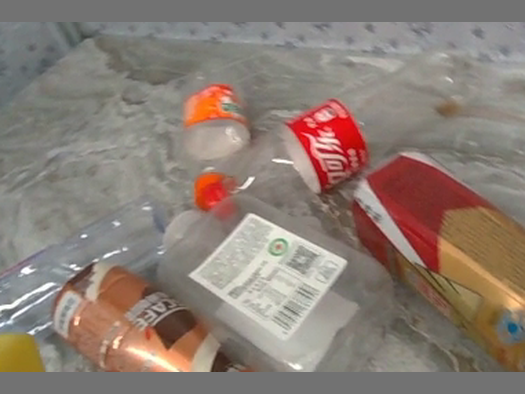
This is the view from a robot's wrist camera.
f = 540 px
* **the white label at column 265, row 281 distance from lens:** 32.6 cm
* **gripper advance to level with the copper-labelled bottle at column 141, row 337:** 16.6 cm
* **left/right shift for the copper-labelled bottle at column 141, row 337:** 9.3 cm left
